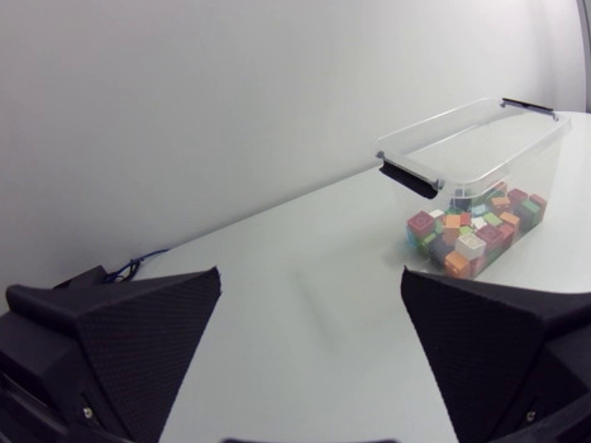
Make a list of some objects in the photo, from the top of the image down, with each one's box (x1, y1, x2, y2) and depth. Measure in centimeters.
clear plastic storage box: [376, 99, 571, 278]; 23.9 cm
colorful toy block: [490, 196, 511, 214]; 28.9 cm
colorful toy block: [407, 211, 434, 238]; 38.0 cm
colorful toy block: [443, 215, 461, 246]; 30.9 cm
colorful toy block: [499, 223, 515, 251]; 33.1 cm
colorful toy block: [476, 225, 504, 253]; 32.1 cm
colorful toy block: [454, 233, 486, 261]; 31.3 cm
colorful toy block: [428, 235, 453, 267]; 36.5 cm
colorful toy block: [444, 251, 471, 278]; 33.7 cm

